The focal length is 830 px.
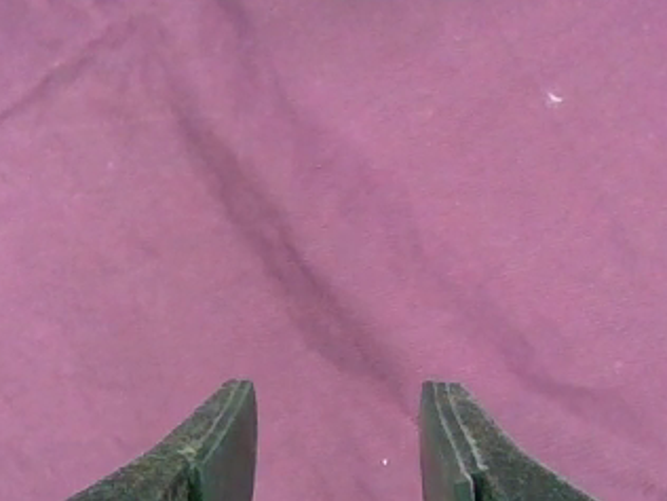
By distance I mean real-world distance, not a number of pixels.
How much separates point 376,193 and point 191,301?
7.0 centimetres

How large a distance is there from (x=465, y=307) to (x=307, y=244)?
0.055m

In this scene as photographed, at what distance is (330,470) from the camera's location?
0.887 feet

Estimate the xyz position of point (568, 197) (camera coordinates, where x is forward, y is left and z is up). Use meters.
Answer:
(0.268, -0.077, 0.017)

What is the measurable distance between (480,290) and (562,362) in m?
0.036

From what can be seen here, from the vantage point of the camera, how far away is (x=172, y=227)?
0.277m

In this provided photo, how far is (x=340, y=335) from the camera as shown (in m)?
0.271

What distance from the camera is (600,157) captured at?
0.877ft

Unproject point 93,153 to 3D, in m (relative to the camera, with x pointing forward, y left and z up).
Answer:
(0.280, 0.079, 0.032)

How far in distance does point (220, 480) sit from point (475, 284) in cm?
17.3

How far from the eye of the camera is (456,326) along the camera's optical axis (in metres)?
0.268

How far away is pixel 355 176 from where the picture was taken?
27.3 cm

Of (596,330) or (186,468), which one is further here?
(596,330)

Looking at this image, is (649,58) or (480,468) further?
(649,58)

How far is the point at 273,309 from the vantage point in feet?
0.898

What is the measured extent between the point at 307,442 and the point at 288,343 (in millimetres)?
33

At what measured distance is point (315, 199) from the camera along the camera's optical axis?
27.3 cm

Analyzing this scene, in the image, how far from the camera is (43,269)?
0.918 feet

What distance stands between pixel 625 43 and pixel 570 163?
0.141 feet

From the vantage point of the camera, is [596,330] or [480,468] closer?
[480,468]

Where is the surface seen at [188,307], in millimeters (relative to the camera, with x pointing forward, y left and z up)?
(276, 47, -19)
